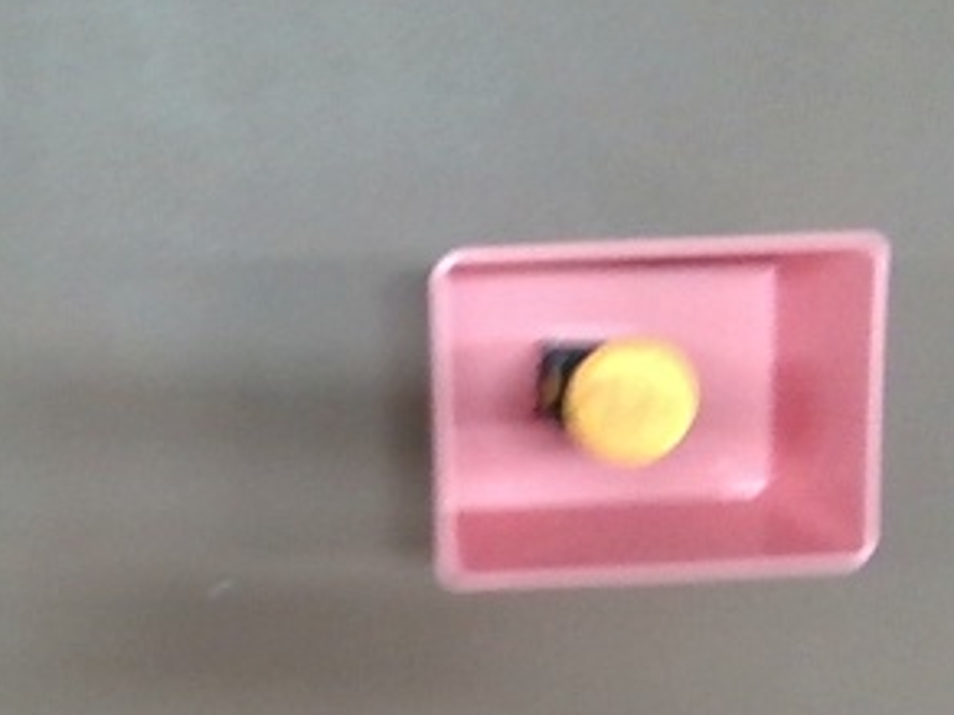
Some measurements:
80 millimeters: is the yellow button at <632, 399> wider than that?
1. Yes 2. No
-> 2. No
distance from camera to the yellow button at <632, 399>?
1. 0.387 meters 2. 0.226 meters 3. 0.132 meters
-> 1. 0.387 meters
